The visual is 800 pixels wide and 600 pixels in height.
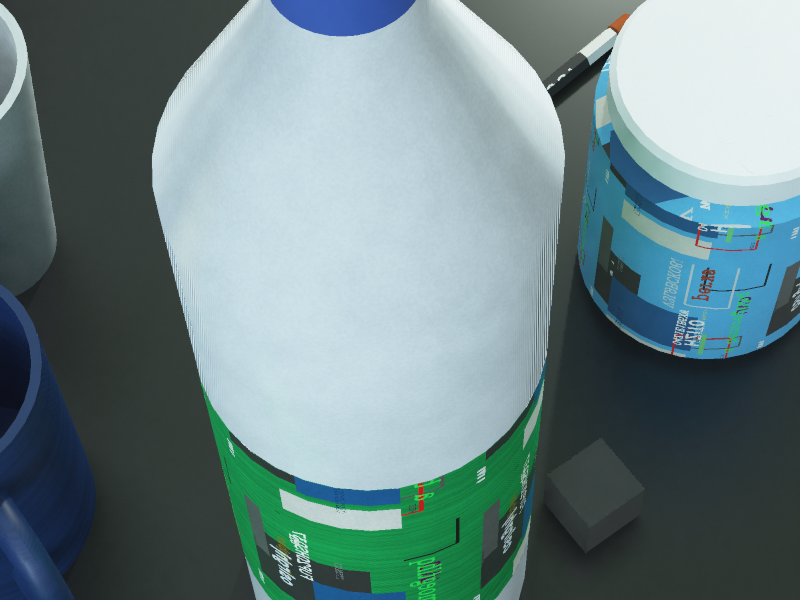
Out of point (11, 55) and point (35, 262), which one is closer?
point (11, 55)

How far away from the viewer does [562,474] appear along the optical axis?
0.603 m

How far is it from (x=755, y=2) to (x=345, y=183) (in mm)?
249

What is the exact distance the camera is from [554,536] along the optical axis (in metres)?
0.617

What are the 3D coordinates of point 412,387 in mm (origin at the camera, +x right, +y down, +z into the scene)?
(3, 19, 413)

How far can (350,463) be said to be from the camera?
0.445m

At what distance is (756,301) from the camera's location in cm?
60.8

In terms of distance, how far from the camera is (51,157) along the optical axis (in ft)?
2.266

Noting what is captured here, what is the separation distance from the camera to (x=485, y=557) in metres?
0.526

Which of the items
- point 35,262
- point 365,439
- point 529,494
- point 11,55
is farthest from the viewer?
point 35,262

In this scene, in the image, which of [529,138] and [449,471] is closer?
[529,138]

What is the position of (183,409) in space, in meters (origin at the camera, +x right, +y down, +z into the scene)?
(-0.072, 0.036, 0.641)

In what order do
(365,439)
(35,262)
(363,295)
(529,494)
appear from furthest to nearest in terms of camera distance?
(35,262) → (529,494) → (365,439) → (363,295)

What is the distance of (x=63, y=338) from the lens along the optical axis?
25.79 inches

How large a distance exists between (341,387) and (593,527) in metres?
0.207

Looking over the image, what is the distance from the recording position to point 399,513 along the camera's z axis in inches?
18.57

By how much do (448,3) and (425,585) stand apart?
198 millimetres

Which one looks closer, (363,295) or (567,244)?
(363,295)

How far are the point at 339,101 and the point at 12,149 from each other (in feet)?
0.831

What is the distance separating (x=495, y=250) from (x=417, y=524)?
11.2 cm

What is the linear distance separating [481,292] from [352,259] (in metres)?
0.030

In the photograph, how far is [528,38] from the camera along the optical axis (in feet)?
2.333

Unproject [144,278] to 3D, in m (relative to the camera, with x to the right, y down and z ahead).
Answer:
(-0.088, -0.007, 0.666)
